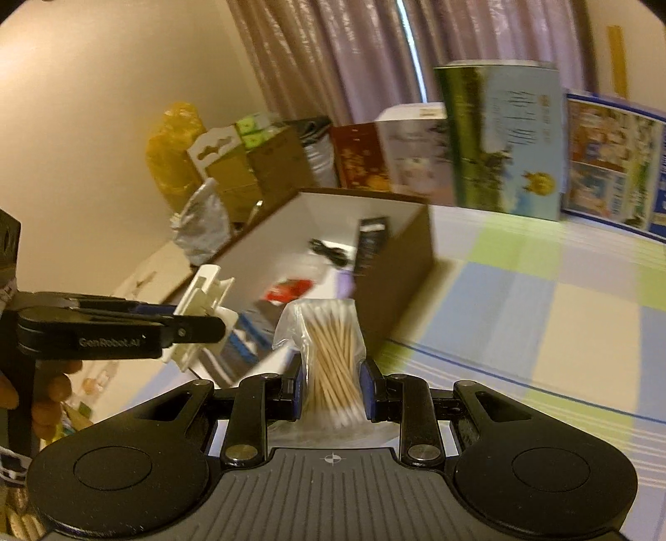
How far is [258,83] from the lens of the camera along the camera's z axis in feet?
5.36

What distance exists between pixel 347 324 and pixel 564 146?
475 mm

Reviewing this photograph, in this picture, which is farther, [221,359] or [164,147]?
[164,147]

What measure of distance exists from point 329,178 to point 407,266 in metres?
1.40

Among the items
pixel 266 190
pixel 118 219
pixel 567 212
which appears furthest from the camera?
pixel 118 219

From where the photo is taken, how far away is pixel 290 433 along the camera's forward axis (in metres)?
0.12

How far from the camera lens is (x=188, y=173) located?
53.98 inches

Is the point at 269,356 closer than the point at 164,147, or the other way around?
the point at 269,356

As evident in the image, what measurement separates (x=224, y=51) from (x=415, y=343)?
201.5 cm

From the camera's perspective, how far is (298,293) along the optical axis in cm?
48.3

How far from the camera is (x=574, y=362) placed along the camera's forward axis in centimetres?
27.4

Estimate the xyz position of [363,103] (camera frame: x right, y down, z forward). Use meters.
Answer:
(0.162, -0.966, 1.421)

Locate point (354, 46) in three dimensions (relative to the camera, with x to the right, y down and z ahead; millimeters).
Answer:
(109, -1186, 1188)

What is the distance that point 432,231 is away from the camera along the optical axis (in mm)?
413

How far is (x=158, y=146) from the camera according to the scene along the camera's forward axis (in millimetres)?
1250

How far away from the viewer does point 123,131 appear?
1.20 metres

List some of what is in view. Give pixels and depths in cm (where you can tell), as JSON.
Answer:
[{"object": "box", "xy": [400, 275], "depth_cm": 36.6}, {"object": "clip", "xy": [204, 308]}]

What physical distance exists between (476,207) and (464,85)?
233mm
